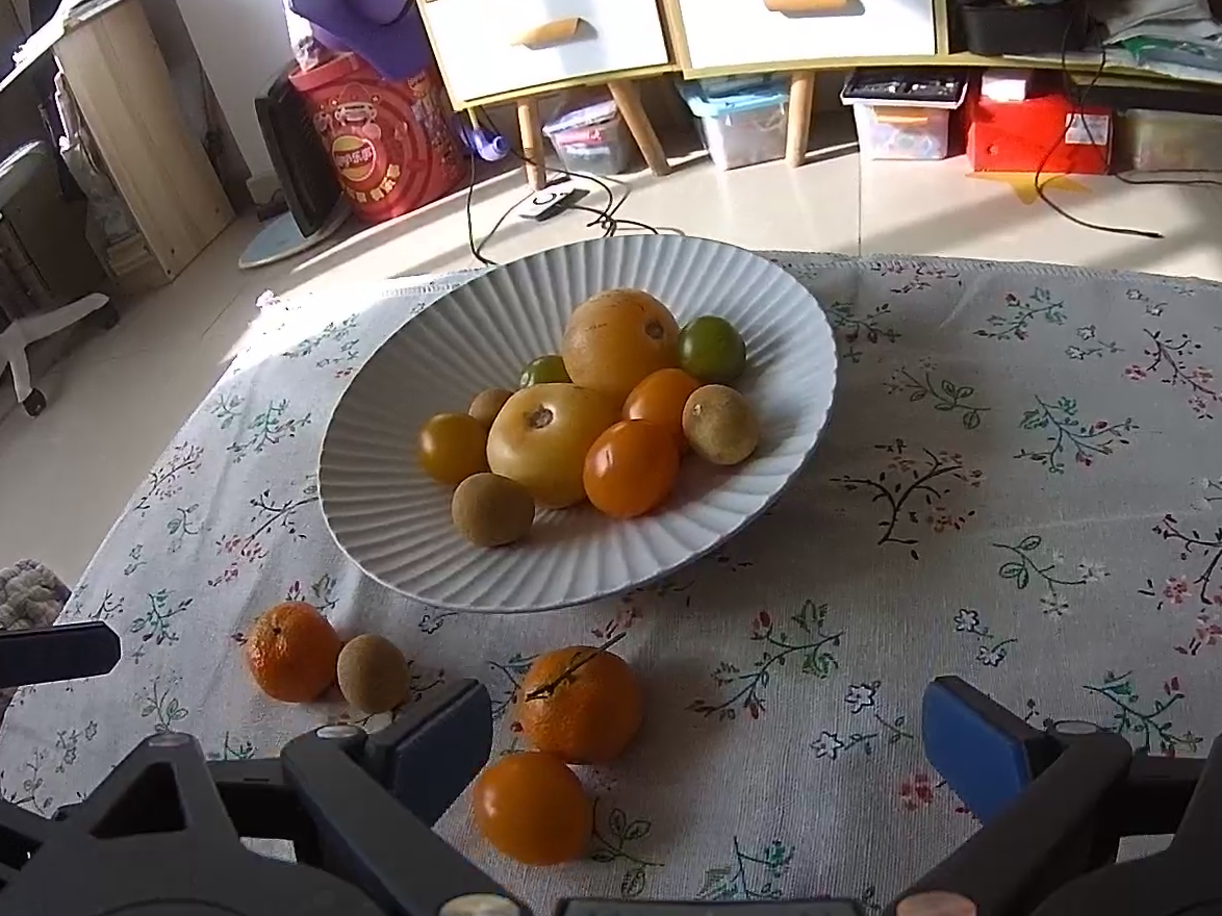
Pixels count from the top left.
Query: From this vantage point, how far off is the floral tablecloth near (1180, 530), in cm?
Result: About 24 cm.
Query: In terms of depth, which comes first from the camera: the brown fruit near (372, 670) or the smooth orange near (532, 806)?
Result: The smooth orange.
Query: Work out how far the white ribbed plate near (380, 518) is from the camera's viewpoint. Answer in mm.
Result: About 268 mm.
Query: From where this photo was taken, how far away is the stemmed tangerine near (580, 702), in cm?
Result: About 21 cm.
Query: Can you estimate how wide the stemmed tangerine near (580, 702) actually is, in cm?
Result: About 4 cm.
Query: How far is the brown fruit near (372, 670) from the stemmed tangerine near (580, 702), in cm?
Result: About 8 cm.
